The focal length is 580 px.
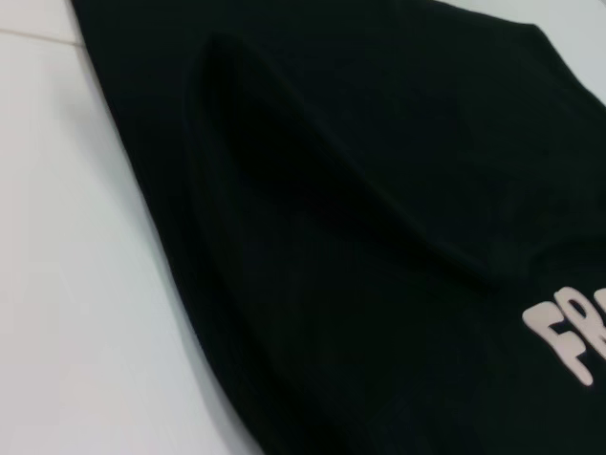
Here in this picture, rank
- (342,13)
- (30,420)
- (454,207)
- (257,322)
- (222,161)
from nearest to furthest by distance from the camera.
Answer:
(30,420)
(257,322)
(222,161)
(454,207)
(342,13)

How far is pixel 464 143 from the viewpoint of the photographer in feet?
1.296

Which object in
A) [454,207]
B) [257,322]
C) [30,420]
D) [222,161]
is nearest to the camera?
[30,420]

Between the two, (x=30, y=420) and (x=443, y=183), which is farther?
(x=443, y=183)

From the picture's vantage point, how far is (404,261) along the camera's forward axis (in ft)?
0.948

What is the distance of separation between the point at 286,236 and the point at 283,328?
54 mm

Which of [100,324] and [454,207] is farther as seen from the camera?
[454,207]

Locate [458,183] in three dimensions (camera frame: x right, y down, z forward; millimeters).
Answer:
(96, -28, 363)

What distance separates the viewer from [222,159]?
0.874 ft

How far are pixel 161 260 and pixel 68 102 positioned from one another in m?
0.089

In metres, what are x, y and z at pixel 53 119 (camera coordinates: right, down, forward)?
(-0.106, -0.046, 0.250)

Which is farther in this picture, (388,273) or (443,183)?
(443,183)

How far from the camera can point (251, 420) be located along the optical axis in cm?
20.2

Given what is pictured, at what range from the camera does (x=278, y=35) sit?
0.378 m

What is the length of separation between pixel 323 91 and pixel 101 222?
185 millimetres

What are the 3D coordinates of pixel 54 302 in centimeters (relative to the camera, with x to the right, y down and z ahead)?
(-8.4, 2.5, 19.7)

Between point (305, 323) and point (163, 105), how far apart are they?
127 millimetres

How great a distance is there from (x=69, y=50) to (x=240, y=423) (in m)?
0.195

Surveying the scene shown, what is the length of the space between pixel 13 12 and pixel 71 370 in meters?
0.185

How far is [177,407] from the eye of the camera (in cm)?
19.4

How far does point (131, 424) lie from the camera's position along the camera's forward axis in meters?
0.183

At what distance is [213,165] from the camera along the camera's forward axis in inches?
10.26

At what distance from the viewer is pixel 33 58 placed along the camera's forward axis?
267 mm
